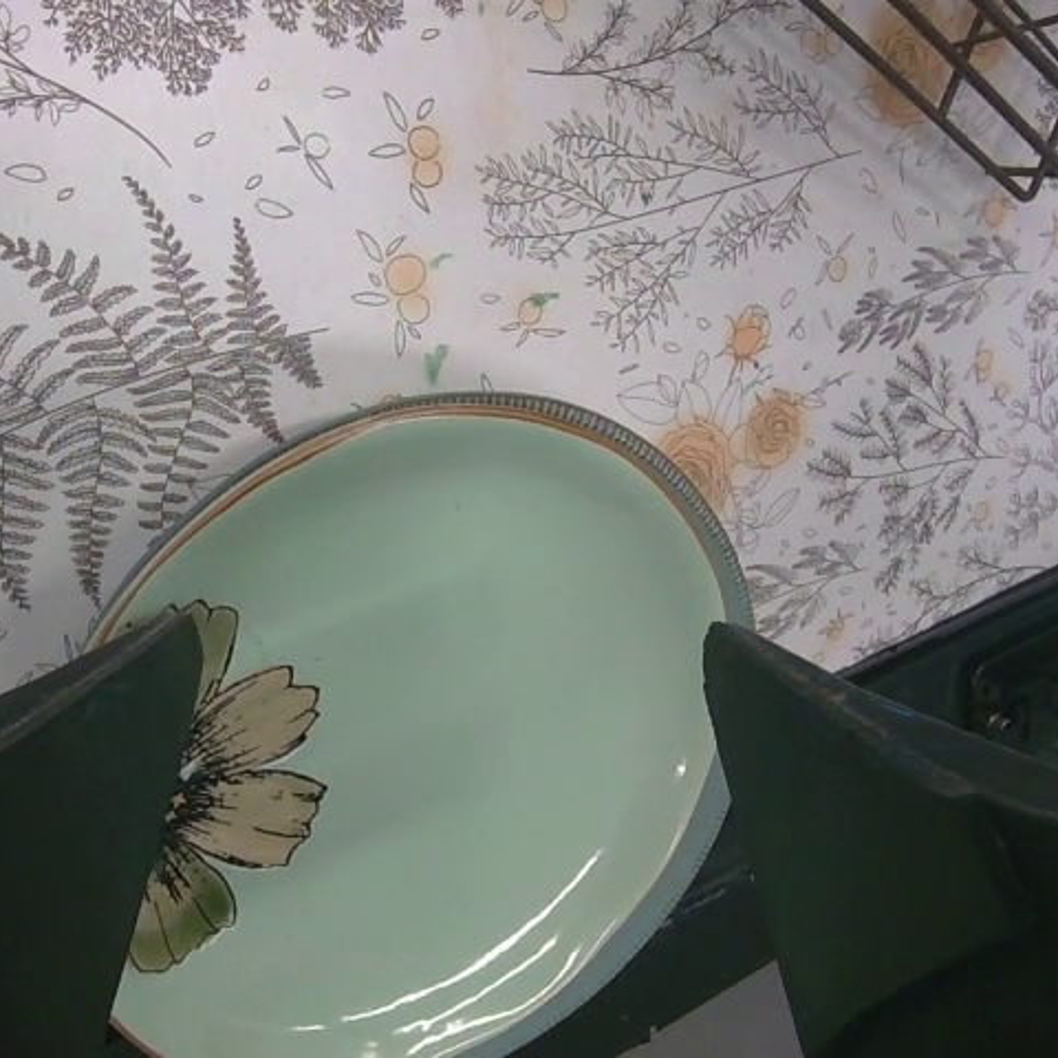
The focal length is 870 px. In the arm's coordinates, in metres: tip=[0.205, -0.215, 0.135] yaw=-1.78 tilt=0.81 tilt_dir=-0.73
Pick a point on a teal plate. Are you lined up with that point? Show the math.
Teal plate: pixel (452, 794)
Going straight down, the gripper lands at: (320, 560)
Error right in the picture ~ 0.044 m
Error up in the picture ~ -0.079 m
Picture right, in the arm's axes = (cos(yaw), sin(yaw)) = (cos(-1.78), sin(-1.78)) = (-0.208, -0.978)
Picture up, in the arm's axes = (-sin(yaw), cos(yaw)) = (0.978, -0.208)
Move = error right * picture right + error up * picture up = 0.044 * (-0.208, -0.978) + (-0.079) * (0.978, -0.208) = (-0.086, -0.027) m
Goal = tip + move = (0.205, -0.215) + (-0.086, -0.027) = (0.119, -0.242) m
Length of the move = sqrt((-0.086)**2 + (-0.027)**2) = 0.090 m
Lined up (within 0.02 m)? 0.090 >= 0.02, so no
